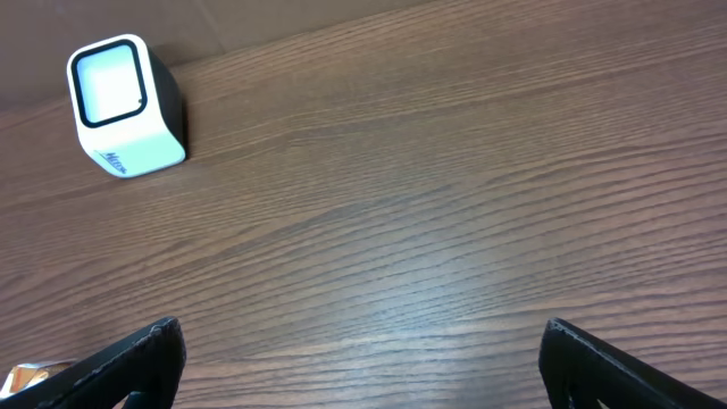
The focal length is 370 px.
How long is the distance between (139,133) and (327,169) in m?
0.19

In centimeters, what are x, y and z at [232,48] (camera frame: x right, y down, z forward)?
(-16.7, -20.2, 48.0)

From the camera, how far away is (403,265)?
32.2cm

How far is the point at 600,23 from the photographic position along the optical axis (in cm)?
40.2

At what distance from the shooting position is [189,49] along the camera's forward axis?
0.47 meters

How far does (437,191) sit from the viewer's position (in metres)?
0.35

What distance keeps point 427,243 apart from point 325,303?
0.10 m

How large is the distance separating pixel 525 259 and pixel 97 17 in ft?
1.73

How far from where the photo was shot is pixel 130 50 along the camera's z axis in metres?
0.38

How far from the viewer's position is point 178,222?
38.0 cm

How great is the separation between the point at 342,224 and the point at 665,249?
268 mm

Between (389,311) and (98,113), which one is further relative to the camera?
(98,113)

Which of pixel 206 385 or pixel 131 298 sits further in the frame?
pixel 131 298

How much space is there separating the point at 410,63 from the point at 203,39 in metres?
0.26

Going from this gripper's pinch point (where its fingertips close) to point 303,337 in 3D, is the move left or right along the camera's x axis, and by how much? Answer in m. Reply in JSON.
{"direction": "left", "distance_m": 0.047}

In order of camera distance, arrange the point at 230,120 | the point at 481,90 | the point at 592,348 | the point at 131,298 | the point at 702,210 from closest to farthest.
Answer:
the point at 592,348
the point at 702,210
the point at 131,298
the point at 481,90
the point at 230,120

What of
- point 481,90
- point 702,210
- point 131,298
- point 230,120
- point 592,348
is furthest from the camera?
point 230,120

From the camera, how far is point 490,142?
0.36m

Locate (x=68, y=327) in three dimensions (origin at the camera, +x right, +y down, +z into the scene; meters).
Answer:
(-0.279, 0.120, 0.350)

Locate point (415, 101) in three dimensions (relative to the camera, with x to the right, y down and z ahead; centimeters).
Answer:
(5.9, -10.9, 39.7)

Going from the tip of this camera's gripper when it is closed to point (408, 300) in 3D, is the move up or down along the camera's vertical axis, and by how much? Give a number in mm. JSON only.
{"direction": "down", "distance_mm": 47}

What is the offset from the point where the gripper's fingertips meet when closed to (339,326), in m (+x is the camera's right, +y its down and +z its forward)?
(-0.017, 0.069, 0.214)

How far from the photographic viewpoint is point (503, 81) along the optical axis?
389 millimetres

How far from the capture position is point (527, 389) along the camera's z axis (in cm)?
26.8

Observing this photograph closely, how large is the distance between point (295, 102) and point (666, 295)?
0.39 meters

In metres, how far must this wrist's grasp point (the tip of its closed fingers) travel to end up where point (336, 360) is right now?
0.22
